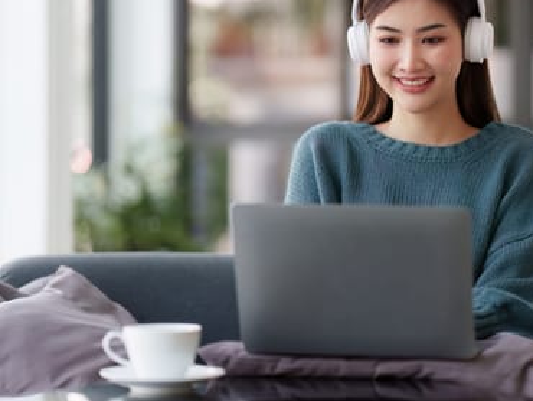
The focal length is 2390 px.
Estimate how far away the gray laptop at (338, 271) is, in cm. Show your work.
Endpoints: (234, 277), (473, 282)
Real size ≈ 31.4 cm
Size in pixels = √((473 − 234)² + (282 − 277)²) = 239 px
Depth = focal length × real size / size in pixels = 2390 × 31.4 / 239 = 314.0 cm
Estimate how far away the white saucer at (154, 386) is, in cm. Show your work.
Endpoints: (99, 376), (225, 373)
Real size ≈ 16.1 cm
Size in pixels = √((225 − 99)² + (376 − 373)²) = 126 px
Depth = focal length × real size / size in pixels = 2390 × 16.1 / 126 = 305.4 cm
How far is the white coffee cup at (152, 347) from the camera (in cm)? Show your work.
Endpoints: (102, 344), (199, 344)
Real size ≈ 12.5 cm
Size in pixels = 199 − 102 = 97 px
Depth = focal length × real size / size in pixels = 2390 × 12.5 / 97 = 308.0 cm
